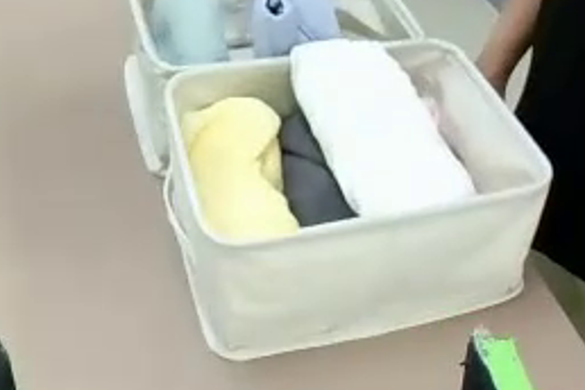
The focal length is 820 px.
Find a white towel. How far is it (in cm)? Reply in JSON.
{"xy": [391, 159], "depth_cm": 63.6}
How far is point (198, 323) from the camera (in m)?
0.676
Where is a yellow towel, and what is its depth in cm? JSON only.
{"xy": [234, 155], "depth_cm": 70.8}
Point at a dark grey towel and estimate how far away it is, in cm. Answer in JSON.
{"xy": [309, 187], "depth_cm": 70.0}
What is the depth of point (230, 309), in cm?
60.4
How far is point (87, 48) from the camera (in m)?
0.993
